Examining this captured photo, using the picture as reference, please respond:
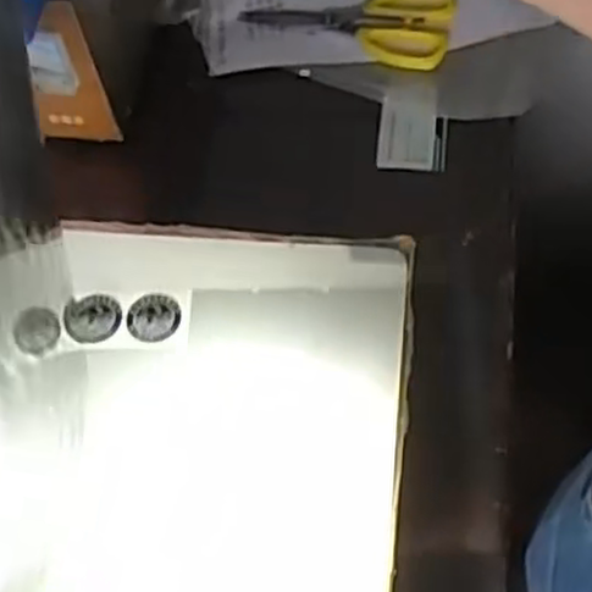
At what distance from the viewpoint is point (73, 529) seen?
592 millimetres

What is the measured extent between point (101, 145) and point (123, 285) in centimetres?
14.5

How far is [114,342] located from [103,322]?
20 millimetres

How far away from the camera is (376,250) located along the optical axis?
0.698 meters

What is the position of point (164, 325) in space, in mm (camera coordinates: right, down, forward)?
(-99, 22, 661)

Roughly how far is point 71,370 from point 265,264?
167mm

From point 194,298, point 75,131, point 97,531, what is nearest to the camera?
point 97,531

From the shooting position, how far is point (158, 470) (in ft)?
2.023

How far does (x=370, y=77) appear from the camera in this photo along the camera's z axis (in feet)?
2.491

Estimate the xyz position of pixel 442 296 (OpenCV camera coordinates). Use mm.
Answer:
(105, 0, 651)

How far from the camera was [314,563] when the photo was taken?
23.43 inches

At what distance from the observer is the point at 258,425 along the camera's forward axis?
63.2cm

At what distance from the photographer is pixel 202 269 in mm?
685

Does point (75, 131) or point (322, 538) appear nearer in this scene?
point (322, 538)

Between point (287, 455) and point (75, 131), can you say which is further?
point (75, 131)

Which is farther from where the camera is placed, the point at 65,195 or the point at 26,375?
the point at 65,195

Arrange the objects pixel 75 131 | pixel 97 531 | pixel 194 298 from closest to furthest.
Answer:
1. pixel 97 531
2. pixel 194 298
3. pixel 75 131

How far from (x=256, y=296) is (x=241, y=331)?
1.23 inches

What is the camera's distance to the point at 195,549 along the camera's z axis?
59.8cm

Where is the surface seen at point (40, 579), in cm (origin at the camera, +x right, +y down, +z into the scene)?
(-16.8, 18.6, 57.4)

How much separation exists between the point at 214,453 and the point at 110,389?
87 millimetres

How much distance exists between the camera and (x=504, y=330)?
2.152 feet

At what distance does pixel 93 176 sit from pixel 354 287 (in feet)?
0.843
